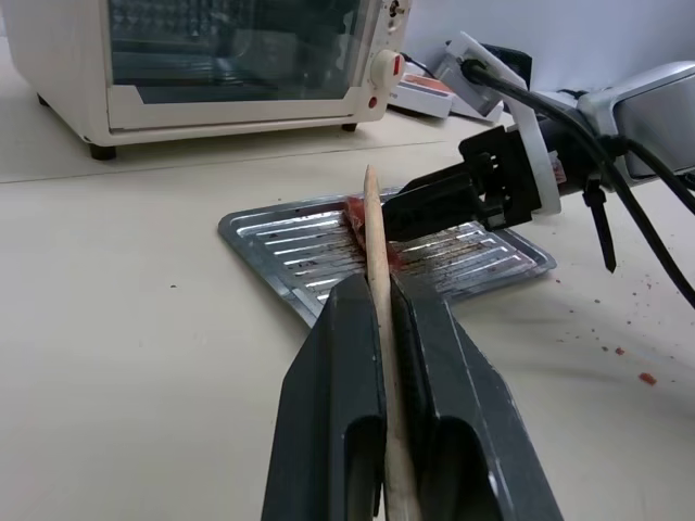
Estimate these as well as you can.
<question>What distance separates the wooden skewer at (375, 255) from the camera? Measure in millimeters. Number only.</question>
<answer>108</answer>
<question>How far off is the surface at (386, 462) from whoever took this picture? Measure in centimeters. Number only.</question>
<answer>7</answer>
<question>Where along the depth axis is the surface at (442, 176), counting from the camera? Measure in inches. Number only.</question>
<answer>10</answer>
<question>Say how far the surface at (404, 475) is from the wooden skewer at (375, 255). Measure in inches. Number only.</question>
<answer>2</answer>
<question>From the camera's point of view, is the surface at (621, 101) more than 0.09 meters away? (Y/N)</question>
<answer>Y</answer>
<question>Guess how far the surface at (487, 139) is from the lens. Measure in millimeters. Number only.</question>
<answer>253</answer>
